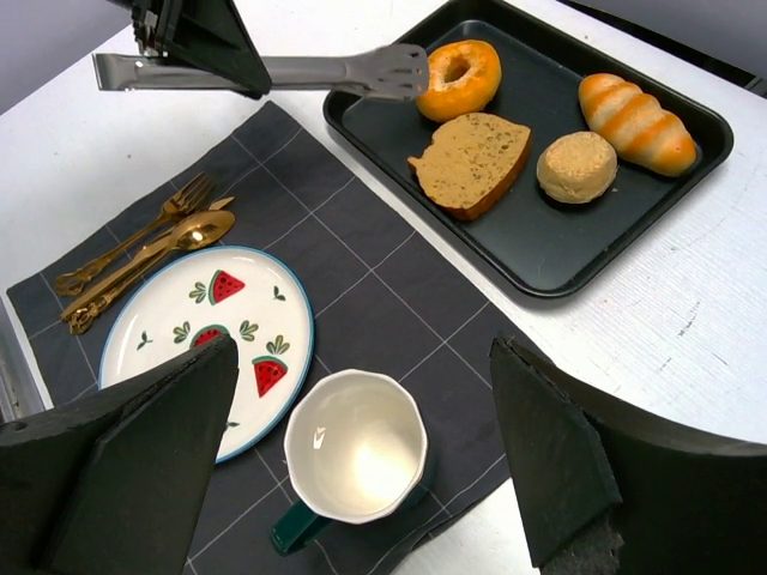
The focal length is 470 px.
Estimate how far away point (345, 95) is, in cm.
52.3
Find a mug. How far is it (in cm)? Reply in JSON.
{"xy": [357, 449], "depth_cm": 29.6}
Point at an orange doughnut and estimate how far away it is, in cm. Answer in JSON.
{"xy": [456, 74], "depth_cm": 49.3}
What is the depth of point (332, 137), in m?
0.517
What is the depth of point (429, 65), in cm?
48.6
